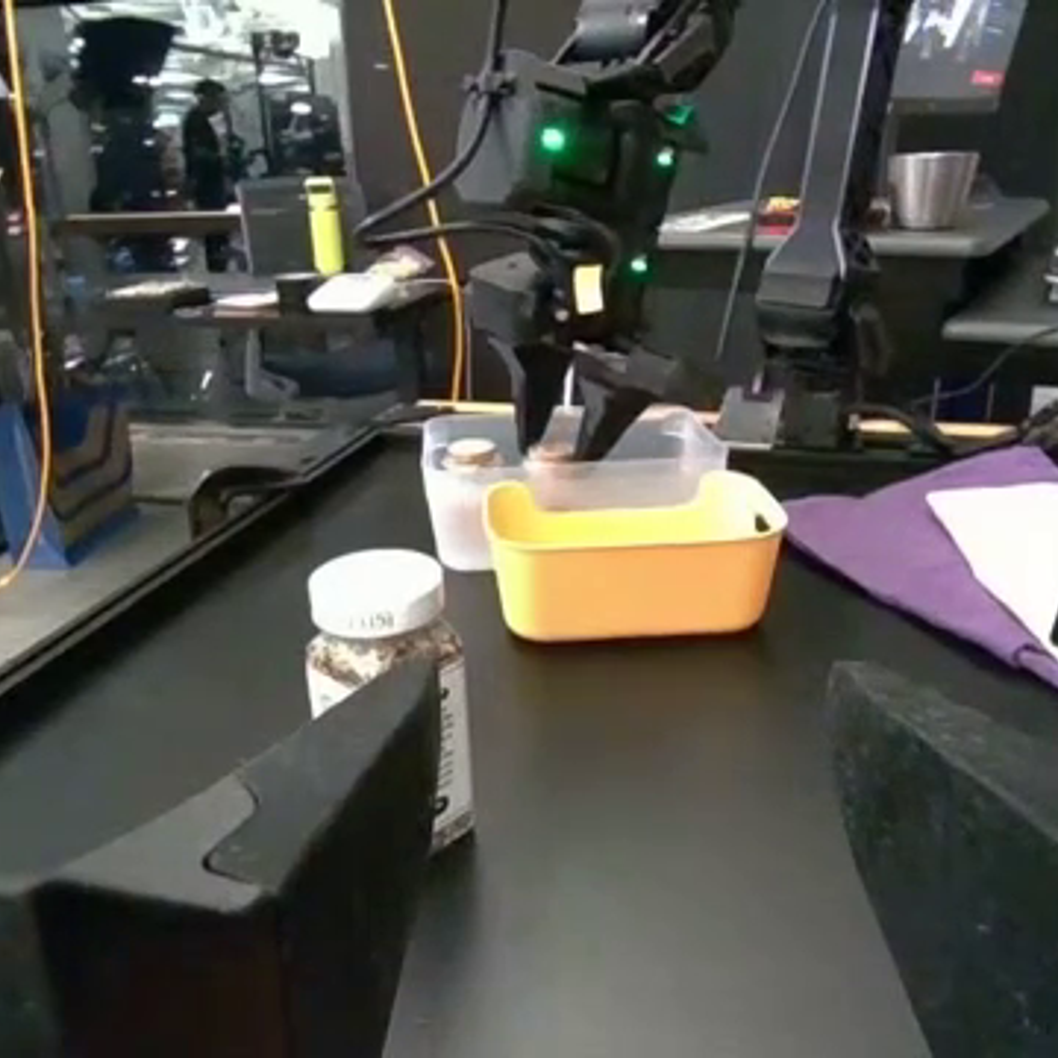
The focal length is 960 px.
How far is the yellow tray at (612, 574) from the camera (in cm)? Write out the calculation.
Physical size ≈ 14.1 cm
Edge pixels: (494, 564), (776, 549)
Size in the image = √((776 − 494)² + (564 − 549)²) = 282 px
Distance = focal length × physical size / size in the image = 960 × 14.1 / 282 = 48.0 cm
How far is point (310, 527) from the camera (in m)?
0.66
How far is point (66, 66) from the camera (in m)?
3.46
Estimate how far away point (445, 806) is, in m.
0.34
